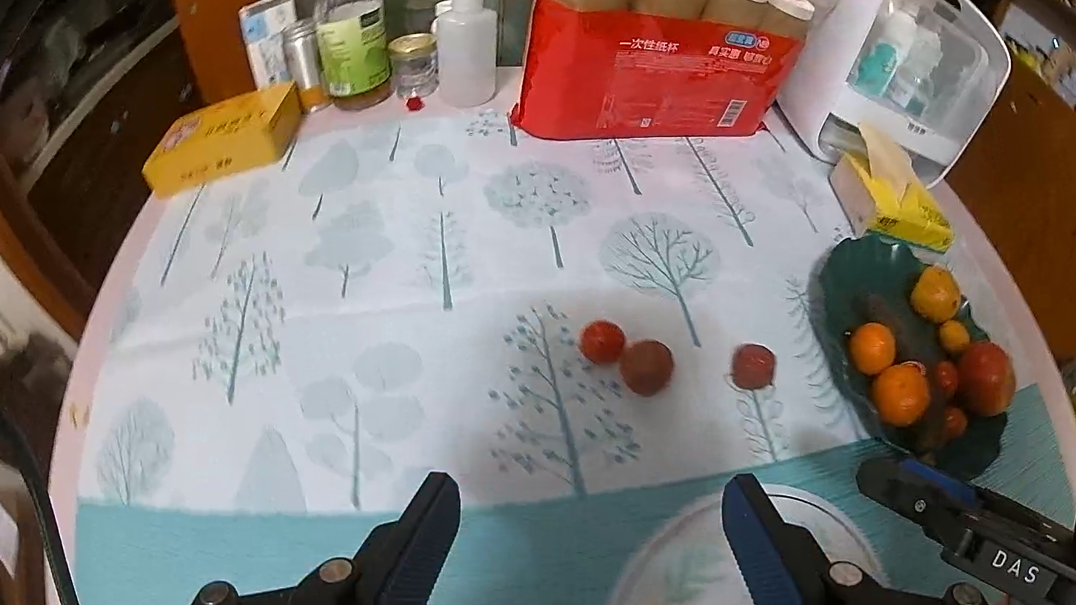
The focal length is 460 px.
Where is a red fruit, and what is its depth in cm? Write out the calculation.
Pixel: (602, 341)
Endpoints: (580, 338), (624, 346)
Span in pixels = √((624 − 580)² + (346 − 338)²) = 45 px
Real span ≈ 2.7 cm
Distance from the camera = focal length × real span ÷ span in pixels = 460 × 2.7 ÷ 45 = 27.6 cm
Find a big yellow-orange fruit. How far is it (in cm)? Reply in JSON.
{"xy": [903, 388], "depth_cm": 26.4}
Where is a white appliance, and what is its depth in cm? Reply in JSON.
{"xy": [903, 58], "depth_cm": 36.9}
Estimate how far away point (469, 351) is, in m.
0.280
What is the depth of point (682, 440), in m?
0.271
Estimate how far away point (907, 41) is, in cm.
35.1
